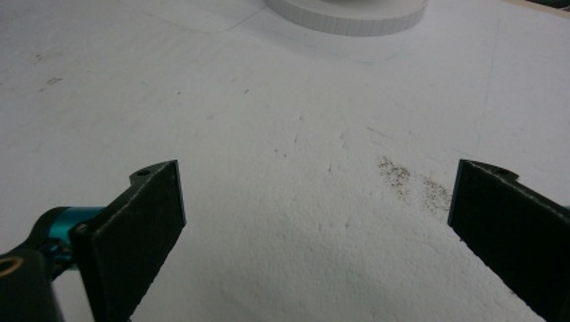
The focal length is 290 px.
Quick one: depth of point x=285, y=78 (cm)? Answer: Around 20.9 centimeters.
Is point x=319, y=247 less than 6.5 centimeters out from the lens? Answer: No.
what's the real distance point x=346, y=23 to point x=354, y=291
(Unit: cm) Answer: Around 21.0 centimeters.
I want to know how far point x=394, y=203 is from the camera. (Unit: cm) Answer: Around 15.3 centimeters.
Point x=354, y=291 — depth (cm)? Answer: Around 12.5 centimeters.
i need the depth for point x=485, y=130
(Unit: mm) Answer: Around 190 millimeters.
